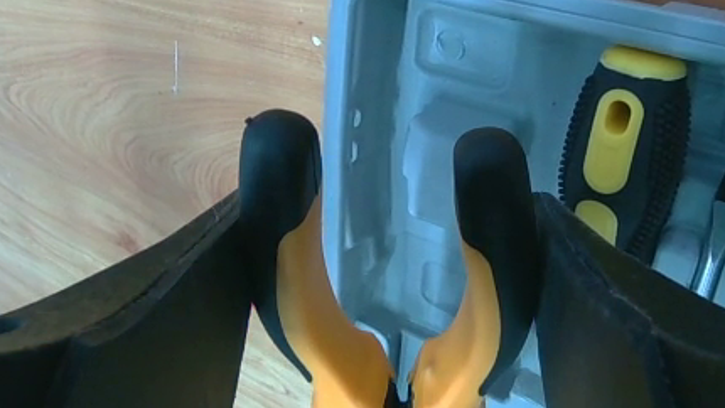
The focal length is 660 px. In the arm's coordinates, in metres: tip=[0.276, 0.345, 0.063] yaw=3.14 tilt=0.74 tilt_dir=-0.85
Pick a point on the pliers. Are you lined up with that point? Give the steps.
Pliers: at (339, 356)
Spot straight below the gripper: (395, 209)
Gap right in the picture ≈ 0.001 m
Gap up in the picture ≈ -0.024 m
Picture right, in the arm's axes = (cos(yaw), sin(yaw)) = (cos(3.14), sin(3.14)) = (-1.000, 0.002)
Picture up, in the arm's axes = (-sin(yaw), cos(yaw)) = (-0.002, -1.000)
Move = gap right · picture right + gap up · picture up = 0.001 · (-1.000, 0.002) + (-0.024) · (-0.002, -1.000) = (-0.001, 0.024) m
Target = tip + move = (0.276, 0.345) + (-0.001, 0.024) = (0.275, 0.369) m
Distance to move = √((-0.001)² + 0.024²) = 0.024 m
Lined up (within 0.02 m)? 0.024 ≥ 0.02, so no
